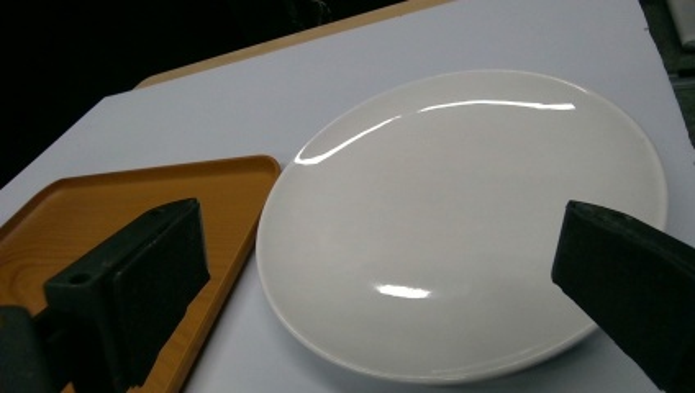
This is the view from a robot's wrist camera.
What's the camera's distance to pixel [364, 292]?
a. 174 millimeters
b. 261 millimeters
a
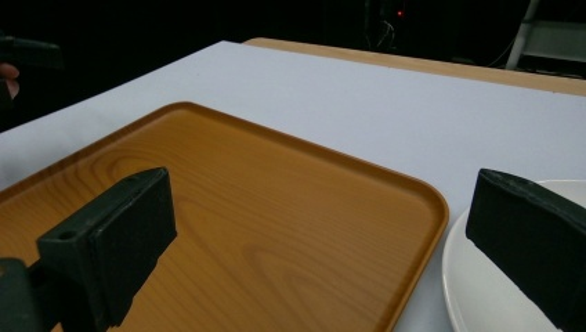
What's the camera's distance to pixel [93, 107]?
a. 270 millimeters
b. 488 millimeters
b
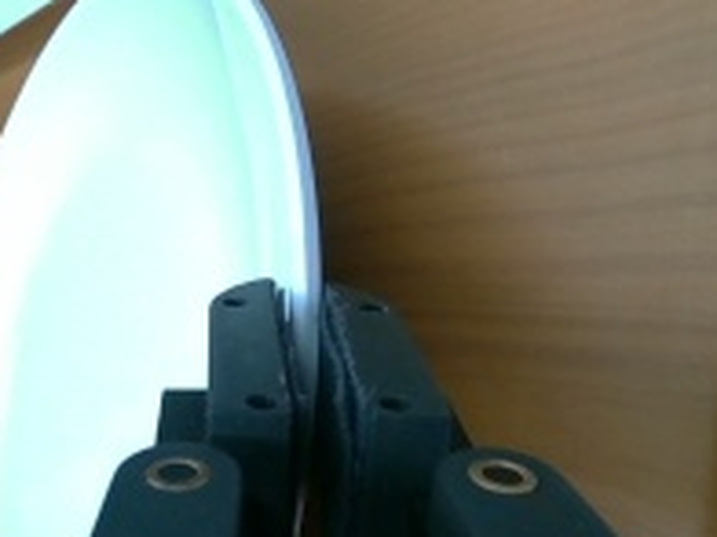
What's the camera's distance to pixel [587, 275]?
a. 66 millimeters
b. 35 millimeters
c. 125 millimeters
c
